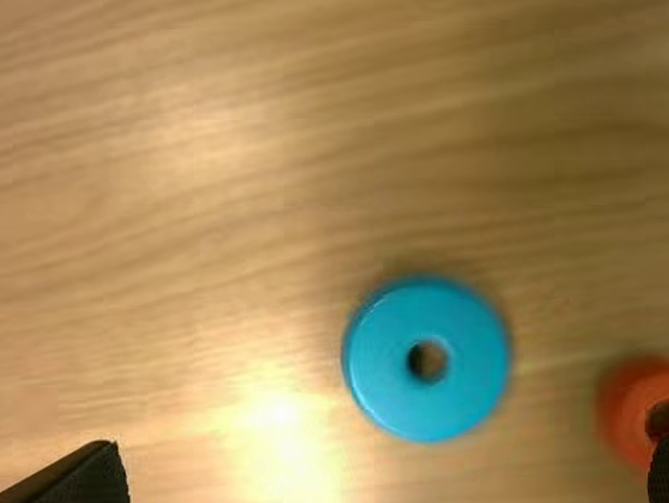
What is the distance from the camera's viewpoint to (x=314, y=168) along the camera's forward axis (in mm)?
216

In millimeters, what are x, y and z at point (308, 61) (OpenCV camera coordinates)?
(-10, -73, 215)

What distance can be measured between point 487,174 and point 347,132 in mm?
56

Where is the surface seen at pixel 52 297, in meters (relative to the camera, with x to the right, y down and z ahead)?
(-0.112, 0.018, 0.228)

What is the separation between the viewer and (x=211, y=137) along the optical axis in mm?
220

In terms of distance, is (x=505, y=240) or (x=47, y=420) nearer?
(x=505, y=240)

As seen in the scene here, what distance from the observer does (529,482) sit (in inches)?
8.21

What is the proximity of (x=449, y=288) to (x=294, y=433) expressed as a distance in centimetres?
8.5

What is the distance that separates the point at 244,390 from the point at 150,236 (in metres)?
0.071

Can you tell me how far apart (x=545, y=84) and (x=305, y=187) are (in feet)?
0.326

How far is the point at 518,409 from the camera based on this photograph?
209 mm

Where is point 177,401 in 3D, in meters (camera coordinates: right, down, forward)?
(-0.062, 0.060, 0.223)

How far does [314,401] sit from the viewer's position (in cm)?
21.7

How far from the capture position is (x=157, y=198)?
0.730 ft

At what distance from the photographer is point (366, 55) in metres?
0.213

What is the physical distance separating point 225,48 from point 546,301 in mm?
158

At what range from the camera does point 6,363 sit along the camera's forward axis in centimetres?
23.0

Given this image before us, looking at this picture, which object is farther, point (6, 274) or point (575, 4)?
point (6, 274)

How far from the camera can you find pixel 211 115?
21.9 cm

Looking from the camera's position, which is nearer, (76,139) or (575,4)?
(575,4)

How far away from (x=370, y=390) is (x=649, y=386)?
0.099 meters
